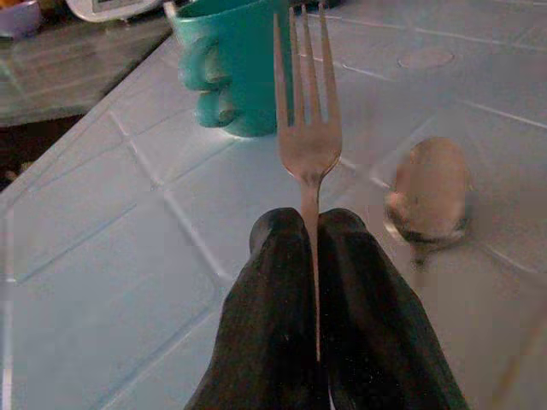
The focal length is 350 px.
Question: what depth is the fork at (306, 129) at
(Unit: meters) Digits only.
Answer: 0.124

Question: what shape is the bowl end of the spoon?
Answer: It's a rounded oval.

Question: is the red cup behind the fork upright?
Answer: The cup is teal, not red, and it's upright.

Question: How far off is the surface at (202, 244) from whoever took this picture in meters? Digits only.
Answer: 0.187

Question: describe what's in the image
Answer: Two dark gripper fingers are at a fork above a light tiled surface, with a spoon to the right and a teal cup behind.

